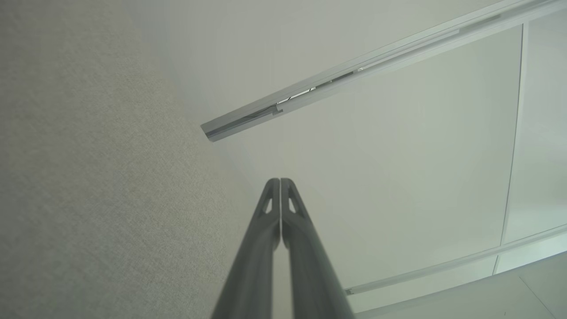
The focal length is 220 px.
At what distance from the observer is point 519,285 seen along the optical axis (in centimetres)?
109.1

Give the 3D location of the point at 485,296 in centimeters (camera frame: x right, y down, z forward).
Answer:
(112.0, 70.9, 112.4)

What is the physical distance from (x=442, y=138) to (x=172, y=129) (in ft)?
2.92

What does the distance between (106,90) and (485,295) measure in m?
1.77

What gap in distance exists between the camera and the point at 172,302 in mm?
188

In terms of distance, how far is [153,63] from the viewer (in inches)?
11.24

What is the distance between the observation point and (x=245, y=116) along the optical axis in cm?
69.1

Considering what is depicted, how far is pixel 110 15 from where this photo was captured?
23.3 cm

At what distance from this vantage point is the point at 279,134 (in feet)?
2.39

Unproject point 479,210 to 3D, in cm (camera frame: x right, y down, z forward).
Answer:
(92.0, 19.9, 97.9)

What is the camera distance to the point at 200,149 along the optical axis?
329 mm

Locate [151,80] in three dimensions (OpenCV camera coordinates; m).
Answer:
(-0.166, -0.110, 0.266)

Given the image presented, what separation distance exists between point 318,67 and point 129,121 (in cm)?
55.4

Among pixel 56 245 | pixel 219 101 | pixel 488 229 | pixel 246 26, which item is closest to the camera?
pixel 56 245

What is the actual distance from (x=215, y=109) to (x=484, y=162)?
1060 millimetres

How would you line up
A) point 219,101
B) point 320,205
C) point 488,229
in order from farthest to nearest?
point 488,229
point 320,205
point 219,101

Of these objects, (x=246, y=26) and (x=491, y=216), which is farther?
(x=491, y=216)

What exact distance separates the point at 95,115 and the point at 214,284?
0.21m

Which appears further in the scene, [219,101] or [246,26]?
[219,101]

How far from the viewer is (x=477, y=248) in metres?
1.10

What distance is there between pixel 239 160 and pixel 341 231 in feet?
1.84

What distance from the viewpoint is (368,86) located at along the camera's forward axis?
0.67 metres

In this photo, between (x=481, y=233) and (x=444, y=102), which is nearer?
(x=444, y=102)
